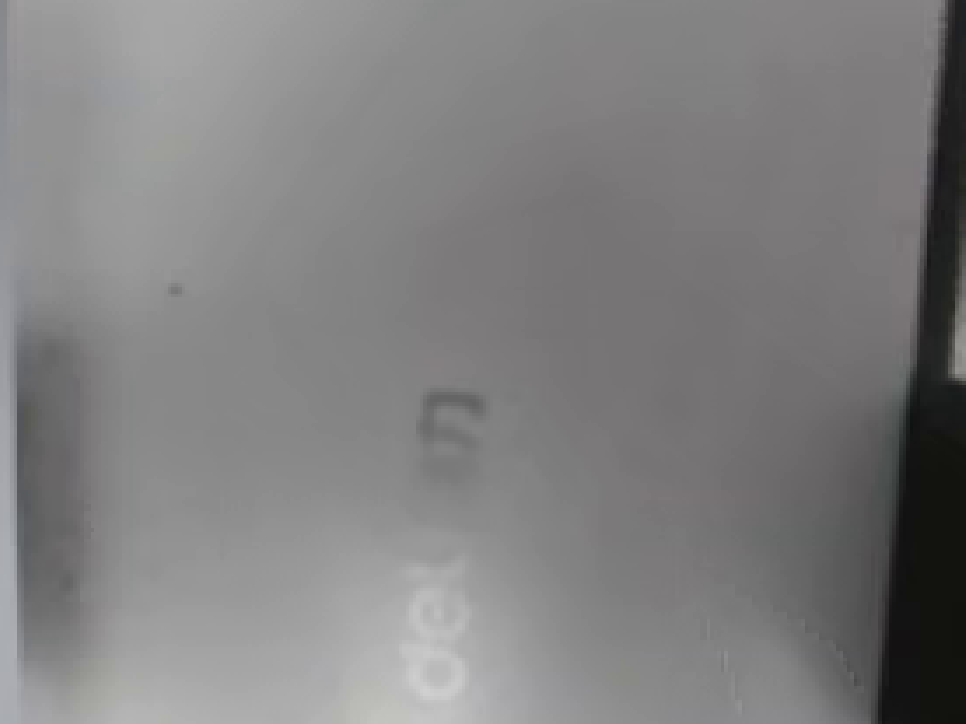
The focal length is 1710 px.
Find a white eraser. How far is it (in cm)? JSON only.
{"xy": [474, 71], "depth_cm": 11.0}
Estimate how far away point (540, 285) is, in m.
0.11
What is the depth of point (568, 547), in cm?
11.6
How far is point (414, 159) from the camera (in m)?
0.11
